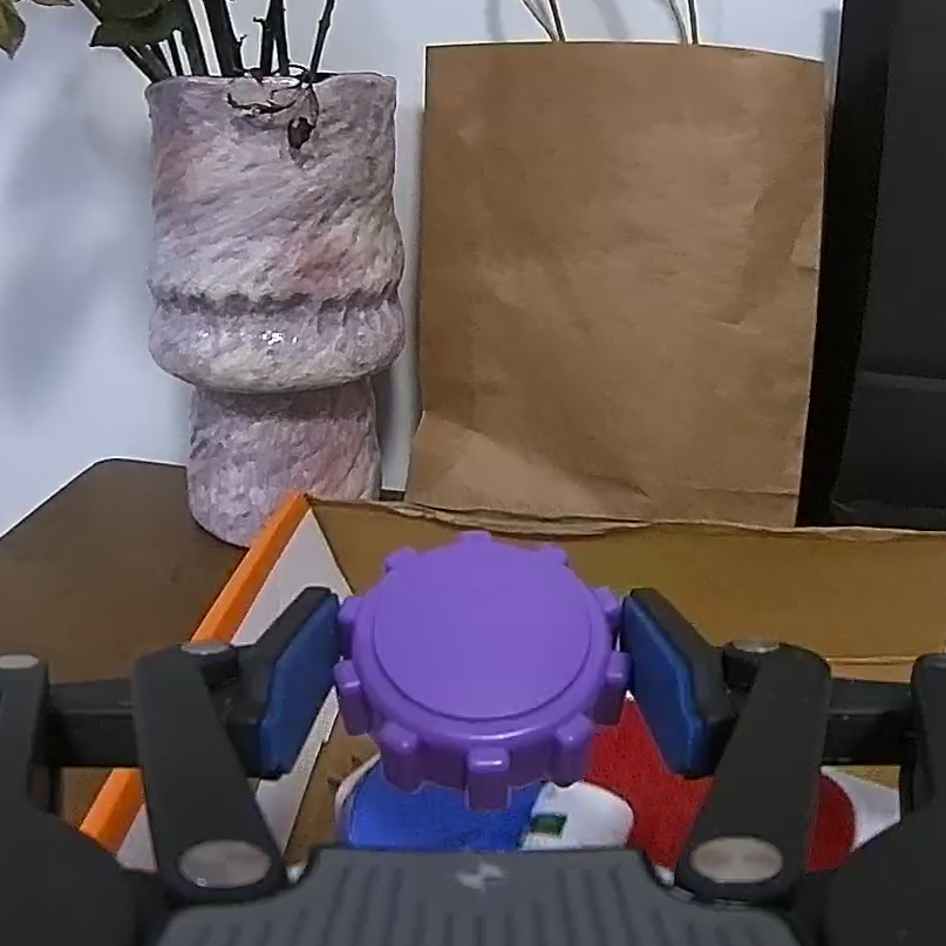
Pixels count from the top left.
The bottle is the target. Which way does the orange-edged cardboard box at pixel [256, 585] have to move in the image to reach it, right or left? right
in this photo, which way does the orange-edged cardboard box at pixel [256, 585] have to slide to end up at the brown paper bag at pixel [619, 280]: right or left? right
If the orange-edged cardboard box at pixel [256, 585] stays put, does the bottle need a nudge closer to the camera or farther from the camera to meet it? farther
Looking at the frame, which way is the brown paper bag at pixel [619, 280] from the orange-edged cardboard box at pixel [256, 585], up or down? up
Quick check: is the bottle more than 7 centimeters wide? no
Which vertical direction in the image is the bottle from the brown paper bag at pixel [619, 280]? Answer up or down. down
In terms of distance from the camera, is the brown paper bag at pixel [619, 280] closer or farther than the bottle? farther
